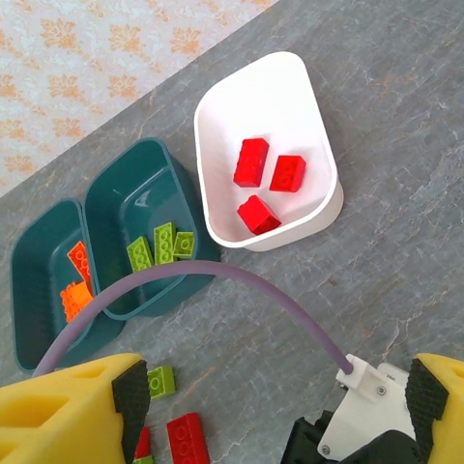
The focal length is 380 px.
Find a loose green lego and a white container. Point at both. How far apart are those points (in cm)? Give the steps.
Loose green lego: pixel (162, 382), depth ~ 44.7 cm
White container: pixel (253, 72), depth ~ 49.8 cm
Difference in the image plane ~ 40.3 cm
Depth difference = 49.8 - 44.7 = 5.1 cm
Straight-line distance = sqrt(difference in the image plane**2 + depth difference**2) = sqrt(40.3**2 + 5.1**2) = 40.6 cm
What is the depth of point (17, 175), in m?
0.777
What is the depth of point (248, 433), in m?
0.403
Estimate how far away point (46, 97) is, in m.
0.647
